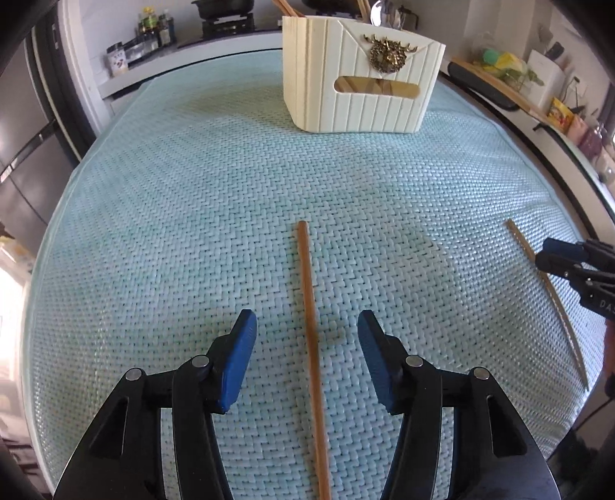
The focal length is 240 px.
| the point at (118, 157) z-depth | 0.22m |
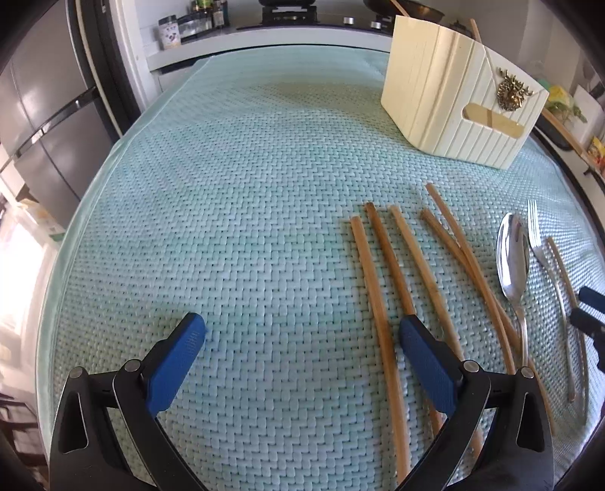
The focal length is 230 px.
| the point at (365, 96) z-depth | 0.25m |
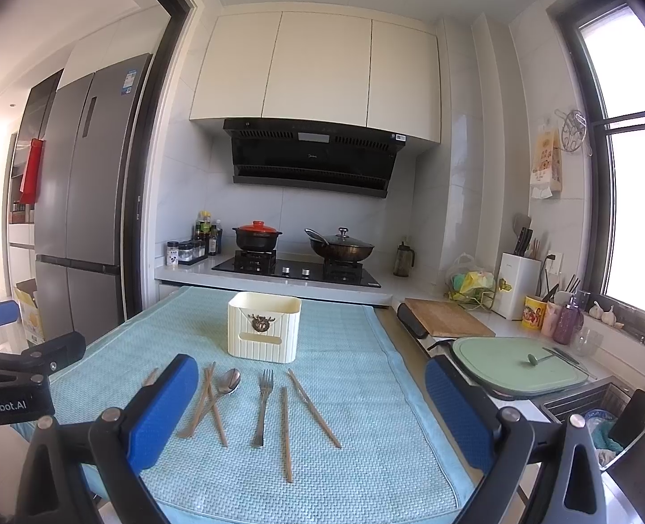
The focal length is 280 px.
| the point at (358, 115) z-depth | 1.16m |
